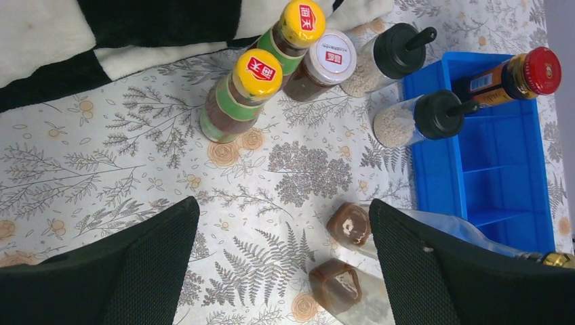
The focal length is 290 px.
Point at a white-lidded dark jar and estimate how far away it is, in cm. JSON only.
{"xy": [325, 64], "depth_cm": 31.8}
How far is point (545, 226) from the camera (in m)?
0.461
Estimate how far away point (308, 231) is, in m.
0.404
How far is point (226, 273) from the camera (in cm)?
36.2
